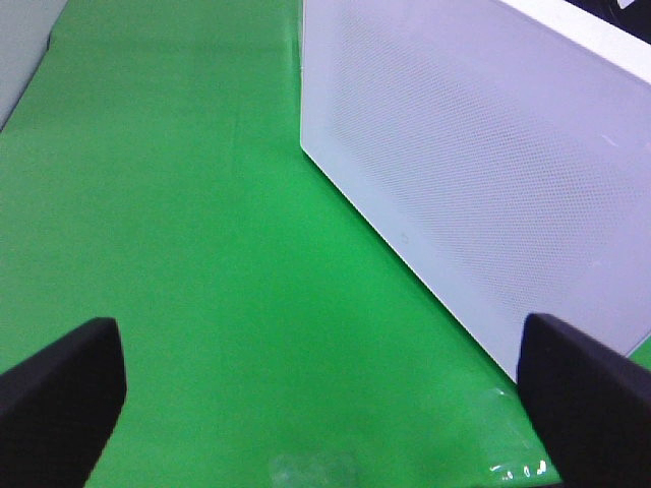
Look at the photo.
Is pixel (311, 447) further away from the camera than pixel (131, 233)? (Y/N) N
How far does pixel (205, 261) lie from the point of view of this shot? 46.1 centimeters
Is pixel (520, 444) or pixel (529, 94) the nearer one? pixel (529, 94)
